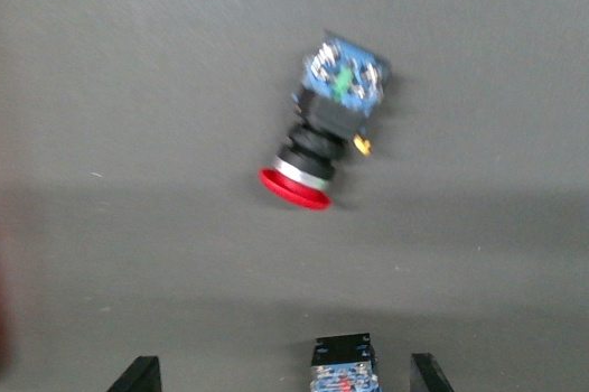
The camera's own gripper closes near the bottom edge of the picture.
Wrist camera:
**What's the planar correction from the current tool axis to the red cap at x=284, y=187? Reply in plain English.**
Getting the TCP in line with the red cap at x=284, y=187 takes 0.2 inches left and 2.9 inches up.

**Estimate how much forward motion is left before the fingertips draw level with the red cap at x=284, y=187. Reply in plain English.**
Projected onto the approach axis, the distance from the fingertips to the red cap at x=284, y=187 comes to 2.0 inches.

